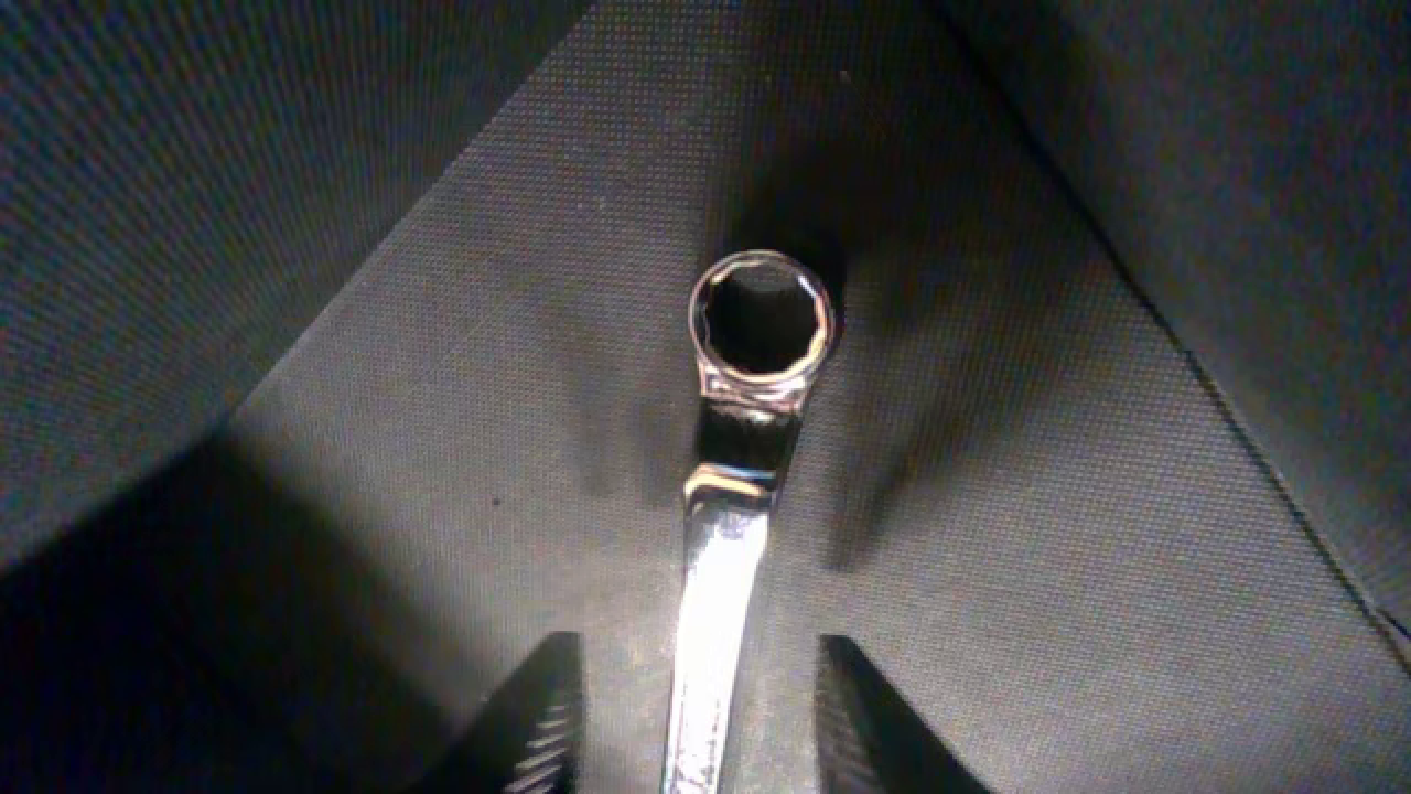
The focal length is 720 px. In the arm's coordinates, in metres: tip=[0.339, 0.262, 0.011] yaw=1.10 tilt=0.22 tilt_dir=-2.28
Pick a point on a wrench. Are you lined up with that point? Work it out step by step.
Wrench: pixel (759, 331)
Going straight down, the gripper lands at: (719, 586)
Error right in the picture ≈ 0.005 m
Error up in the picture ≈ 0.039 m
Picture right, in the arm's axes = (cos(yaw), sin(yaw)) = (cos(1.10), sin(1.10)) = (0.454, 0.891)
Picture up, in the arm's axes = (-sin(yaw), cos(yaw)) = (-0.891, 0.454)
Move = error right × picture right + error up × picture up = 0.005 × (0.454, 0.891) + 0.039 × (-0.891, 0.454) = (-0.032, 0.022) m
New position = tip + move = (0.339, 0.262) + (-0.032, 0.022) = (0.307, 0.284) m
Distance to move = √((-0.032)² + 0.022²) = 0.039 m
Lined up (within 0.02 m)? 0.039 ≥ 0.02, so no
